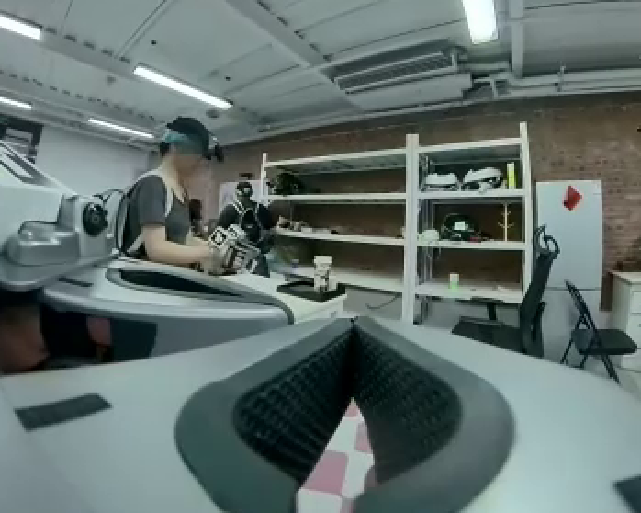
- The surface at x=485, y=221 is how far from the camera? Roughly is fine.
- 2.5 m
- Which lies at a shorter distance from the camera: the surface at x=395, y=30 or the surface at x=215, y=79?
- The surface at x=395, y=30
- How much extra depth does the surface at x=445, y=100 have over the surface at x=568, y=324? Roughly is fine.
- 0.8 m
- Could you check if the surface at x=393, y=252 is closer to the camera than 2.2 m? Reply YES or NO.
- NO
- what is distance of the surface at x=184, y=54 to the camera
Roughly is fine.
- 2.4 m
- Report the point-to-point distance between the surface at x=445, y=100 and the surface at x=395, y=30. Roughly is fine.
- 1.0 m
